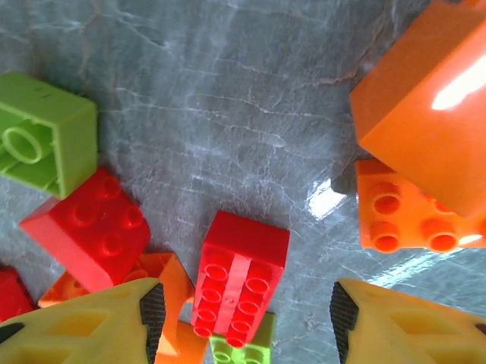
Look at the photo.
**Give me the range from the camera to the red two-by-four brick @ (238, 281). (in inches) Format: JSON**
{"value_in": 4.5}

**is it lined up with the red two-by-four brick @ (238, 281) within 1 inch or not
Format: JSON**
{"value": true}

